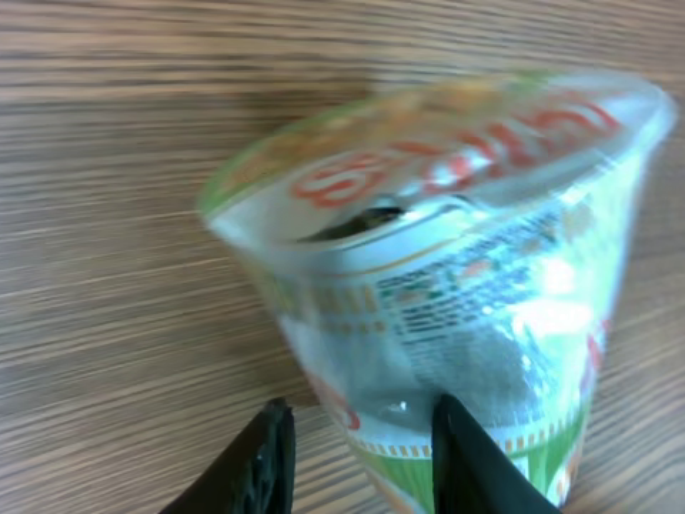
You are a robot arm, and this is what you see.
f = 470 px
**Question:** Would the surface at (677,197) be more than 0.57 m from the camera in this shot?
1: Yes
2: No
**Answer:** 2: No

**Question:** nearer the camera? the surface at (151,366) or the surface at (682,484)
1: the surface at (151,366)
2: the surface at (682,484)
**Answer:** 1: the surface at (151,366)

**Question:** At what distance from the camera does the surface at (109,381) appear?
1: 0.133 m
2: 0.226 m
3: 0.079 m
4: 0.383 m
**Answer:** 1: 0.133 m

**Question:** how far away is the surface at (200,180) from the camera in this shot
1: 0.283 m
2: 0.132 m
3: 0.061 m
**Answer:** 2: 0.132 m

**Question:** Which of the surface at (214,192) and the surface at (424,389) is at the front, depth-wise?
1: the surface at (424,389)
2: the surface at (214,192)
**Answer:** 1: the surface at (424,389)

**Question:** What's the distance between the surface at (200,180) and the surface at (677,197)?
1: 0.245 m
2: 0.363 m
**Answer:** 1: 0.245 m

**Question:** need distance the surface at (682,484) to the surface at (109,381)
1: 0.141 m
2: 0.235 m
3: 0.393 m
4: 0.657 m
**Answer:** 3: 0.393 m

